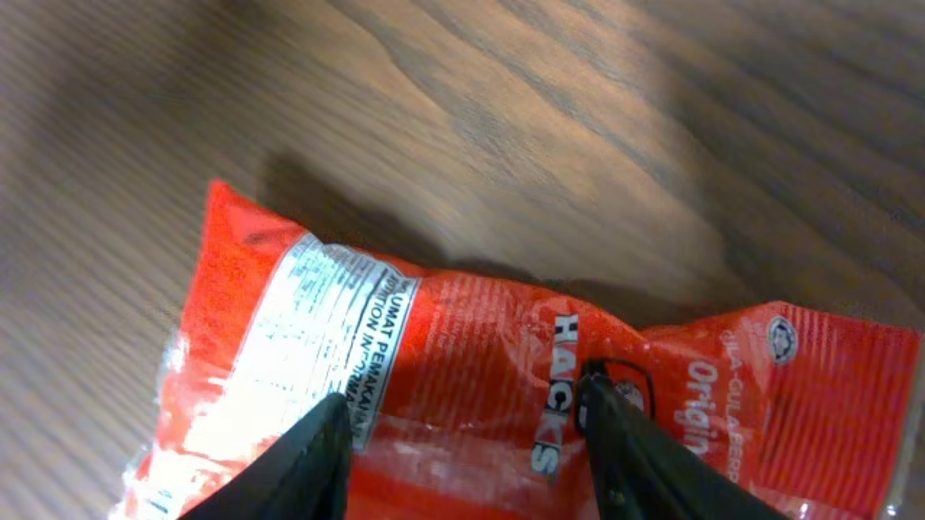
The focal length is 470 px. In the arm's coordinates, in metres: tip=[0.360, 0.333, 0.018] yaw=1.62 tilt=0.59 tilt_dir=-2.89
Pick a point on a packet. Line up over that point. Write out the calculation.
Packet: pixel (451, 348)
Going straight down, the gripper lands at: (457, 430)
Offset right in the picture ≈ -0.001 m
Offset up in the picture ≈ 0.016 m
Picture right, in the arm's axes = (cos(yaw), sin(yaw)) = (cos(1.62), sin(1.62)) = (-0.049, 0.999)
Picture up, in the arm's axes = (-sin(yaw), cos(yaw)) = (-0.999, -0.049)
Move = offset right × picture right + offset up × picture up = -0.001 × (-0.049, 0.999) + 0.016 × (-0.999, -0.049) = (-0.016, -0.002) m
New position = tip + move = (0.360, 0.333) + (-0.016, -0.002) = (0.344, 0.331) m
Length of the move = √((-0.016)² + (-0.002)²) = 0.016 m
Lined up to begin with (within 0.02 m)? 0.016 < 0.02, so yes
